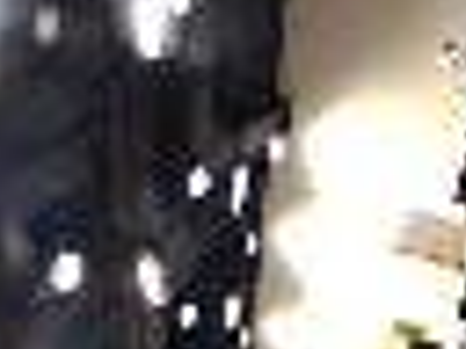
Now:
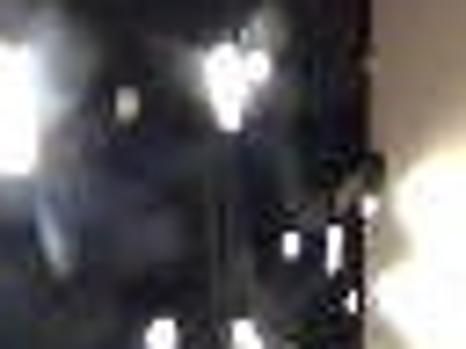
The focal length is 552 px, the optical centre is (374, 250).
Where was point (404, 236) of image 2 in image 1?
[307, 180]
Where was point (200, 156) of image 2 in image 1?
[114, 85]
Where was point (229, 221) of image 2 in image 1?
[135, 155]
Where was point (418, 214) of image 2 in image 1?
[322, 159]
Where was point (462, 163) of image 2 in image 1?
[373, 112]
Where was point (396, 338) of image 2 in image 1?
[292, 281]
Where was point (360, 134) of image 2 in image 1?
[272, 74]
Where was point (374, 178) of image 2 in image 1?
[283, 119]
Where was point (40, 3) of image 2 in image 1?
out of view
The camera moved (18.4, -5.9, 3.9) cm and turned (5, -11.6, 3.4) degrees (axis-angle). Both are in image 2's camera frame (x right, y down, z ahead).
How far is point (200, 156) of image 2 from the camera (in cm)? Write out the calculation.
Same point in image 1: (114, 85)
Lens distortion: too large to triangulate
Estimated depth ~ 418.8 cm
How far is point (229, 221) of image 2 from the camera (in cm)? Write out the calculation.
Same point in image 1: (135, 155)
Lens distortion: too large to triangulate
Estimated depth ~ 458.4 cm
